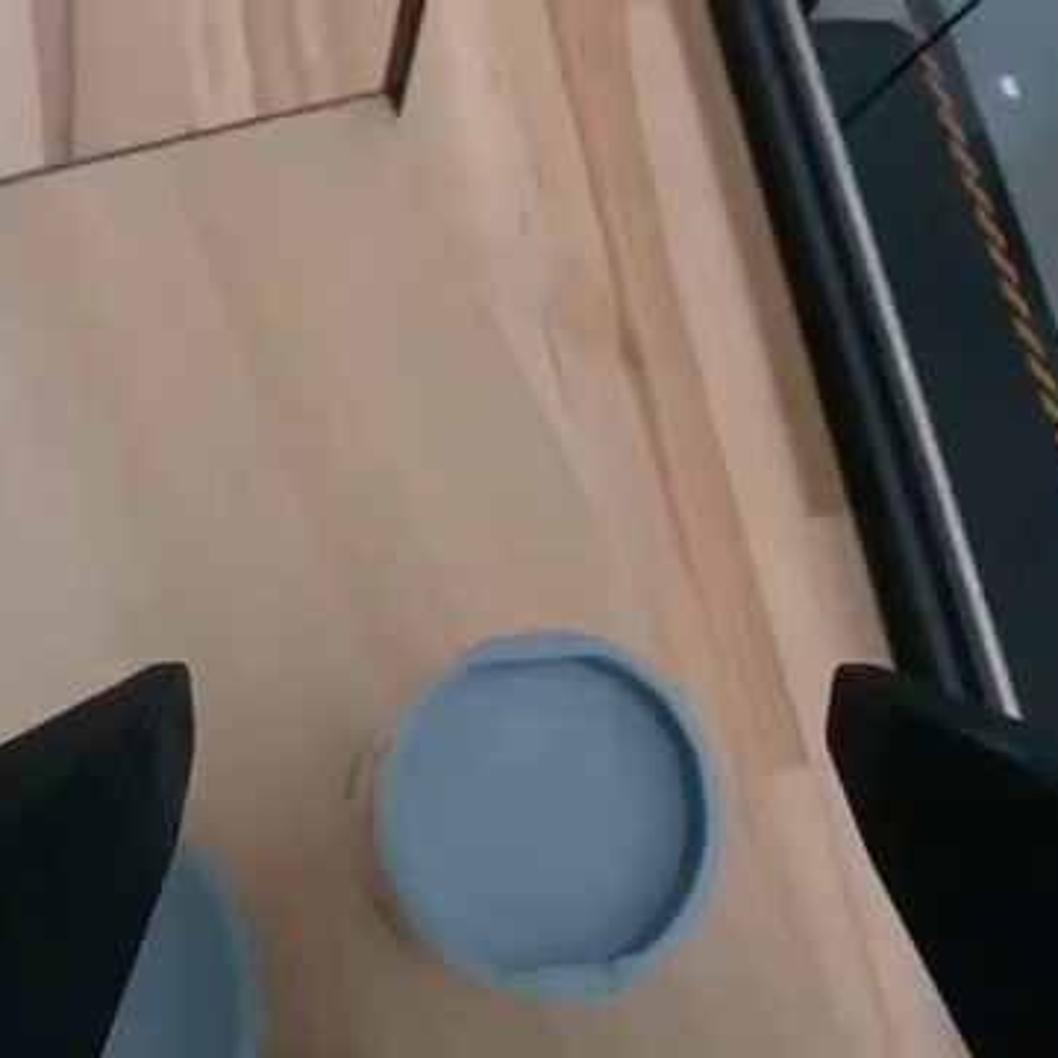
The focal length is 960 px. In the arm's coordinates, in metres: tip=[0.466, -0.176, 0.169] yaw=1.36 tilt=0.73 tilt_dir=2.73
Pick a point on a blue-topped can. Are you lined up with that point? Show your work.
Blue-topped can: pixel (539, 809)
Going straight down, the gripper lands at: (426, 765)
Offset right in the image ≈ 0.023 m
Offset up in the image ≈ -0.007 m
Image right, in the arm's axes = (cos(yaw), sin(yaw)) = (cos(1.36), sin(1.36)) = (0.209, 0.978)
Image up, in the arm's axes = (-sin(yaw), cos(yaw)) = (-0.978, 0.209)
Move = offset right · image right + offset up · image up = 0.023 · (0.209, 0.978) + (-0.007) · (-0.978, 0.209) = (0.012, 0.021) m
Goal = tip + move = (0.466, -0.176) + (0.012, 0.021) = (0.478, -0.155) m
Length of the move = √(0.012² + 0.021²) = 0.024 m
Lined up (within 0.02 m)? 0.024 ≥ 0.02, so no
